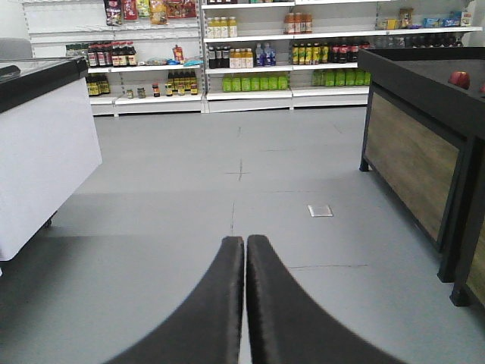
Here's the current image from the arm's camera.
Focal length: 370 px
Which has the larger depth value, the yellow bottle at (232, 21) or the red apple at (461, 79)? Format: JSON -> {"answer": "yellow bottle"}
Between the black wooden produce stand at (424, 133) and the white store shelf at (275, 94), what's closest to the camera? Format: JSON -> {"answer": "black wooden produce stand"}
